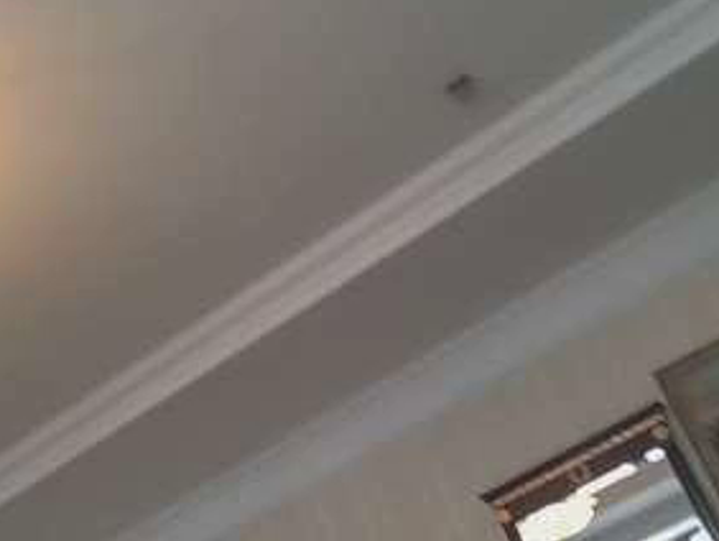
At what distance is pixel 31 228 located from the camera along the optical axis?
8.390ft

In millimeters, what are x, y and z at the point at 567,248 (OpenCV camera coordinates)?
(751, -72, 3660)

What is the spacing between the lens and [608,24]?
2814mm

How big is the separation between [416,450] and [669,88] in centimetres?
174.5

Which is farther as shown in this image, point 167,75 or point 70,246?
point 70,246

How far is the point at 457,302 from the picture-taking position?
368.7 cm

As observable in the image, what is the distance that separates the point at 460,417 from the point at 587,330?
604 mm

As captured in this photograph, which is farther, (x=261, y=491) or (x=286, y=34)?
(x=261, y=491)

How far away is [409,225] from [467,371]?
3.432 ft

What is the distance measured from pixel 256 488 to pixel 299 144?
79.64 inches

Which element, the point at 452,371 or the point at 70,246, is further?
the point at 452,371

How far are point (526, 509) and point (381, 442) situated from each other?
0.689 meters

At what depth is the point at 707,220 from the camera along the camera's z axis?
3.713 m

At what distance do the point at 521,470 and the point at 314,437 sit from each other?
2.946 ft

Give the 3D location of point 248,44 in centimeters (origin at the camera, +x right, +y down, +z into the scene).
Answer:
(-25.0, -50.1, 231.6)

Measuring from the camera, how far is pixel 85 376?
3.310m

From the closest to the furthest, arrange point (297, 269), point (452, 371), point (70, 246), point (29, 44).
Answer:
point (29, 44)
point (70, 246)
point (297, 269)
point (452, 371)

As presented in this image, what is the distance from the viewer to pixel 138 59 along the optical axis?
2216 millimetres

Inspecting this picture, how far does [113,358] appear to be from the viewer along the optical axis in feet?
10.844

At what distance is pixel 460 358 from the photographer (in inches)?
156.66

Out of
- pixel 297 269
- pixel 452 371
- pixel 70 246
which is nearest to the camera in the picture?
pixel 70 246

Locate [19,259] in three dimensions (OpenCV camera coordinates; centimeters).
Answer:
(-89.6, -2.7, 264.1)

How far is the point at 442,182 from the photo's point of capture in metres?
3.089
